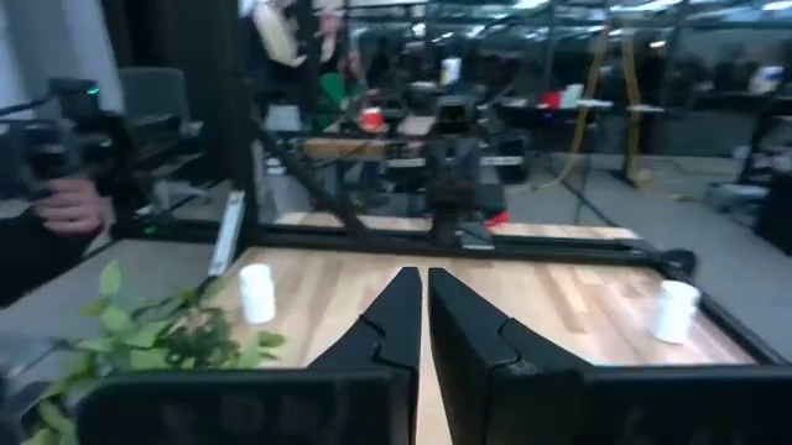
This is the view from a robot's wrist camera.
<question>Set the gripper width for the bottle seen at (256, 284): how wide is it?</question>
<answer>The breadth of the bottle seen at (256, 284) is about 1.6 in.</answer>
